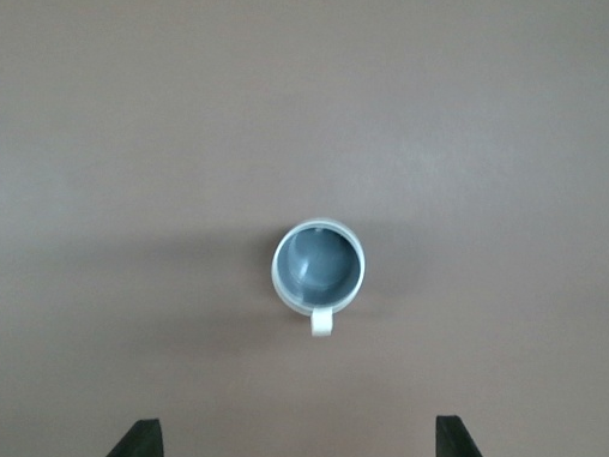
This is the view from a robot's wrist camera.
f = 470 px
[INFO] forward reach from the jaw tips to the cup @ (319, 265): 33 cm.
